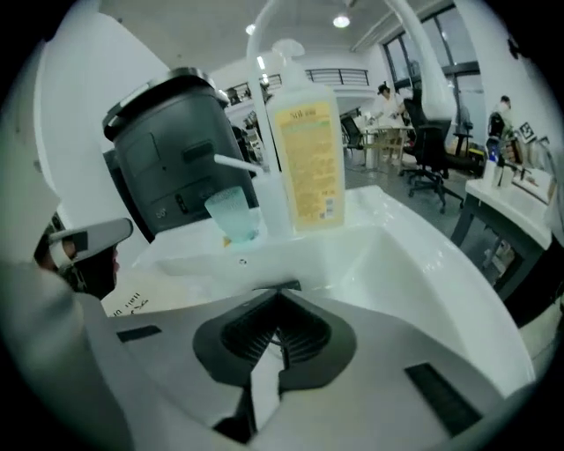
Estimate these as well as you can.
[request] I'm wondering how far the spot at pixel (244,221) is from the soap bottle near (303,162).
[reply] ~0.151 m
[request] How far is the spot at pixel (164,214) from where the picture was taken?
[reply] ~0.454 m
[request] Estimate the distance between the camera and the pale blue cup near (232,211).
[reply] ~0.233 m
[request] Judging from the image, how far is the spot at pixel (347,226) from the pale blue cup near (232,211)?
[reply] ~0.213 m
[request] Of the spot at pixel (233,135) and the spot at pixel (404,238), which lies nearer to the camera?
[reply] the spot at pixel (404,238)
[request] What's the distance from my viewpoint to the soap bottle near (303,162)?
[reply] ~0.175 m
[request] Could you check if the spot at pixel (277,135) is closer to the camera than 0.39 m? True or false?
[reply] true
